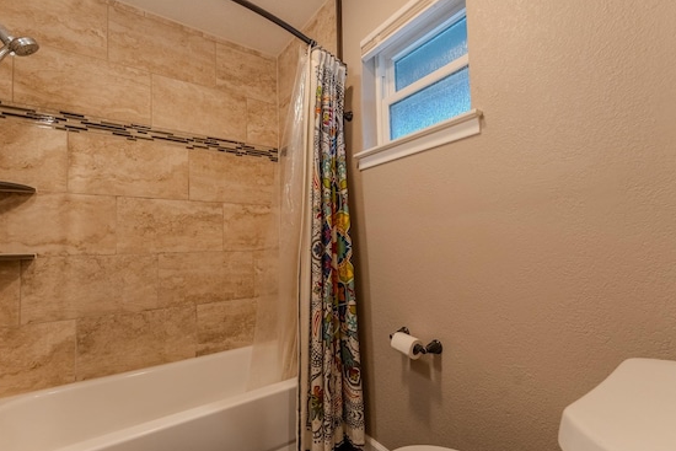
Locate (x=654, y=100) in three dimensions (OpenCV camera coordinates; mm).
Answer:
(731, -288, 685)

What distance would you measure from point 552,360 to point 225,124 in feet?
6.83

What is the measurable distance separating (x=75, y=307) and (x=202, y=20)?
1794mm

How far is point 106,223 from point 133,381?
861mm

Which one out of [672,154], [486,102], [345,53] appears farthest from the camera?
[345,53]

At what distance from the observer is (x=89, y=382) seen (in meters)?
1.49

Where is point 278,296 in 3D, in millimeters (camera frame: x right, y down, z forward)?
(-282, 342, 1414)

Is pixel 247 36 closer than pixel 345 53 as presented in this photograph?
No

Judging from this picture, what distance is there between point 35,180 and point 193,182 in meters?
0.70

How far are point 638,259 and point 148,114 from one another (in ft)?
7.29

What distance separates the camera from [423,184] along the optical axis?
1188 mm

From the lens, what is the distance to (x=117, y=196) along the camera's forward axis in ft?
5.41

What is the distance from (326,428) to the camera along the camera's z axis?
1.28 metres

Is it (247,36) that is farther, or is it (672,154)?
(247,36)

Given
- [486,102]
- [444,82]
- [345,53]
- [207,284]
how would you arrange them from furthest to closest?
1. [207,284]
2. [345,53]
3. [444,82]
4. [486,102]

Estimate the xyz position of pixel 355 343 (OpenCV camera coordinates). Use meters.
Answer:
(0.08, 0.55, 1.38)

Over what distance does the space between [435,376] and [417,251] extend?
49 cm

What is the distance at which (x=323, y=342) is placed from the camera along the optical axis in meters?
1.30

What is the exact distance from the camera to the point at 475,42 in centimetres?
103

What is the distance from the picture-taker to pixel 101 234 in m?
1.60

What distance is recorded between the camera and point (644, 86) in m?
0.70

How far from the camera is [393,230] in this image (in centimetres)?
132
